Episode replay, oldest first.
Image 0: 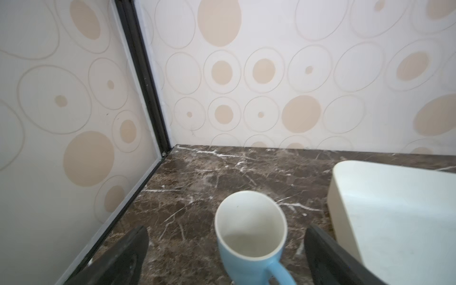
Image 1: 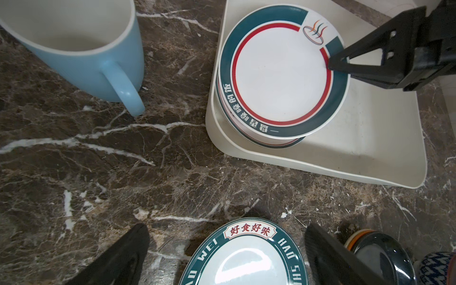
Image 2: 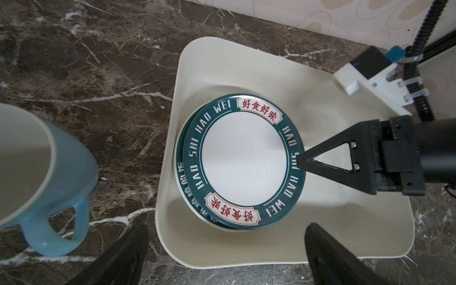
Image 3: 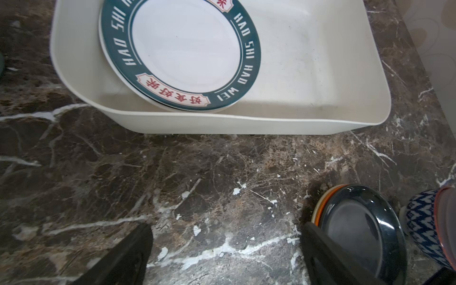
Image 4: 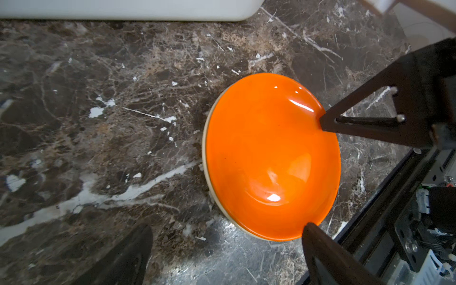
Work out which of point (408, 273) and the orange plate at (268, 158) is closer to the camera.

The orange plate at (268, 158).

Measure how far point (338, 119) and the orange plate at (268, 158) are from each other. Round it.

9 cm.

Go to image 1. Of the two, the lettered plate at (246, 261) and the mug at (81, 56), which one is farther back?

The lettered plate.

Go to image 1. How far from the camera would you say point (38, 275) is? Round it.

16 cm.

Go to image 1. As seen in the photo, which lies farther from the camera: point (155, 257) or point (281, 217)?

Point (281, 217).

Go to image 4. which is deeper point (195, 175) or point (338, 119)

Point (338, 119).

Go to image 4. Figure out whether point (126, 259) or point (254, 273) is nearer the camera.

Point (126, 259).

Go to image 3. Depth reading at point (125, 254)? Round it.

7 cm.

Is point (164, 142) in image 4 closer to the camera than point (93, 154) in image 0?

Yes.

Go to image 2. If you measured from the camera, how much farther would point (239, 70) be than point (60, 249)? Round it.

15 cm.

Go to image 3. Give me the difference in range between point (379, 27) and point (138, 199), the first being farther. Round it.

24 cm.

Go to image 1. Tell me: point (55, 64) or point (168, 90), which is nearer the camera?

Point (55, 64).

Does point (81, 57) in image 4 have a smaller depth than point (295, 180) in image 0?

Yes.

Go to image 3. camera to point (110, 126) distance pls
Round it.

18 cm.

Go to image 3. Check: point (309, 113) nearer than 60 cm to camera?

Yes.

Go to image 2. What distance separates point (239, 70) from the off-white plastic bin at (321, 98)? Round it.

18 cm.

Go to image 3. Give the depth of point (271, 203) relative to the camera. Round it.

22 cm.

